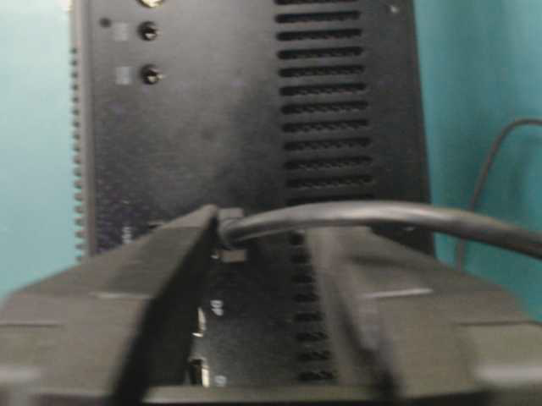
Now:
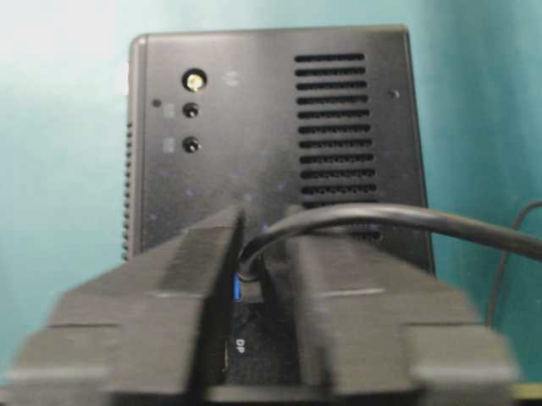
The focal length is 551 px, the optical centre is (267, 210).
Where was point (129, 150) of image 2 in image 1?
[75, 81]
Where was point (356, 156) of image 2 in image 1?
[345, 85]
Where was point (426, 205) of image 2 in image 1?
[424, 143]
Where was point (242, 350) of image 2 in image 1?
[219, 312]
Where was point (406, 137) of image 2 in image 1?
[404, 62]
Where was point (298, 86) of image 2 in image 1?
[277, 1]
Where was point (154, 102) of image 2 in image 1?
[103, 21]
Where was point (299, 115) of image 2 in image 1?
[278, 36]
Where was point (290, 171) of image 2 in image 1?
[269, 105]
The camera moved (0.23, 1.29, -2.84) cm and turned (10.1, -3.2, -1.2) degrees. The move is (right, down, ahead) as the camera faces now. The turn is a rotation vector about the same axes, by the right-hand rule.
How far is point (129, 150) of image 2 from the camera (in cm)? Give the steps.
Same point in image 1: (75, 81)
Lens distortion: small
Without the rotation = (75, 81) rotated by (-10.1, 3.2, 1.2) degrees = (115, 178)
Disparity in y = 178 - 150 = 28 px
Pixels from centre = 178 - 210 = -32 px
Depth = (focal length * move down - pixels from centre * move ahead) / disparity = (551 * 1.29 - (-32) * (-2.84)) / 28 = (710.79 - 90.88) / 28 = 619.91 / 28 = 22.1 cm
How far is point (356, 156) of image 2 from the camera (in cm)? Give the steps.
Same point in image 1: (345, 85)
Lens distortion: small
Without the rotation = (345, 85) rotated by (-10.1, 3.2, 1.2) degrees = (376, 185)
Disparity in y = 185 - 156 = 29 px
Pixels from centre = 185 - 210 = -25 px
Depth = (focal length * move down - pixels from centre * move ahead) / disparity = (551 * 1.29 - (-25) * (-2.84)) / 29 = (710.79 - 71) / 29 = 639.79 / 29 = 22.1 cm
